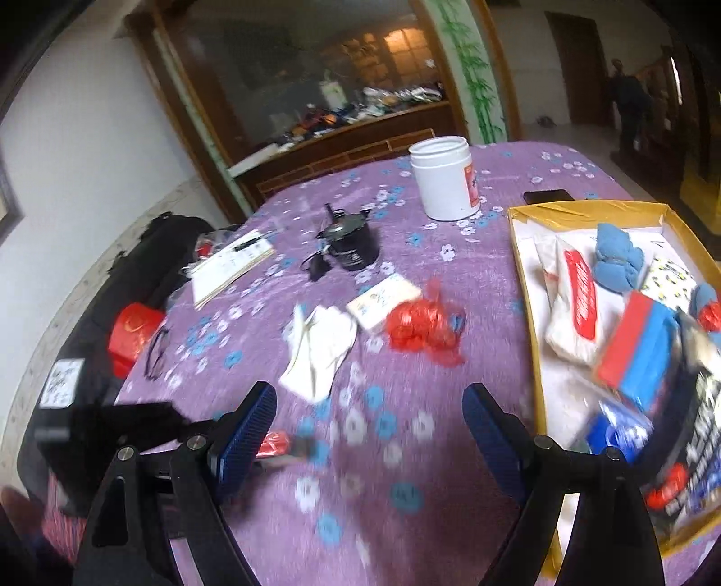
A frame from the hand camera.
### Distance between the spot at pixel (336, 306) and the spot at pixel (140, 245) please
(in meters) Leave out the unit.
1.442

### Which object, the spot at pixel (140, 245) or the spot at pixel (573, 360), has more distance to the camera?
spot at pixel (140, 245)

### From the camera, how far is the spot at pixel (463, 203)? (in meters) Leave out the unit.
0.341

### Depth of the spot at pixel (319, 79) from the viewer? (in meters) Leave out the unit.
1.023

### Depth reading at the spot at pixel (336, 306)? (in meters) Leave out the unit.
0.315

